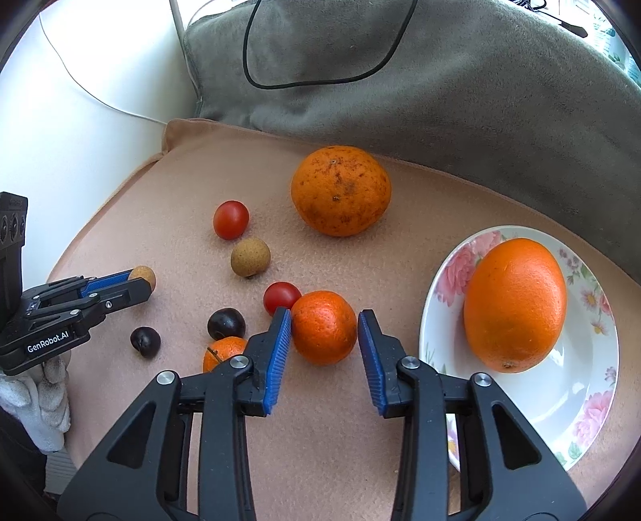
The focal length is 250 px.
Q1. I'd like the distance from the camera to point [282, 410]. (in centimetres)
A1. 11.8 cm

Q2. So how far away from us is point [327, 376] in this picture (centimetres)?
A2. 13.0 cm

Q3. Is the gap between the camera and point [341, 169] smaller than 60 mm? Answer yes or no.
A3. no

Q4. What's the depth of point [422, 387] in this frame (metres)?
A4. 0.064 m

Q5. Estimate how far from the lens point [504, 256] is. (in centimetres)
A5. 10.2 cm

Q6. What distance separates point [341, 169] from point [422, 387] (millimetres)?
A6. 137 mm

